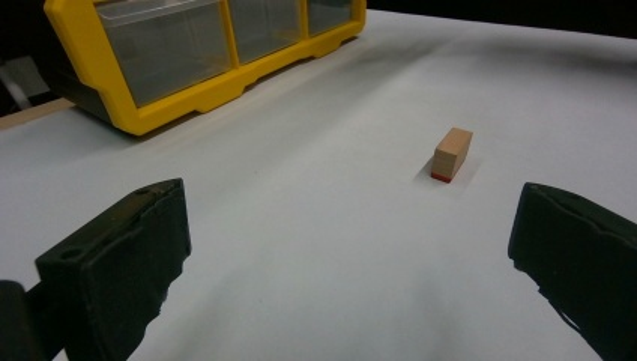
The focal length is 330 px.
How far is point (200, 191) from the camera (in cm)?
23.3
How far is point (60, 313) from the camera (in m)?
0.06
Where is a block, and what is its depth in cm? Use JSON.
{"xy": [452, 154], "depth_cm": 21.5}
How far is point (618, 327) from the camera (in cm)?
6.5
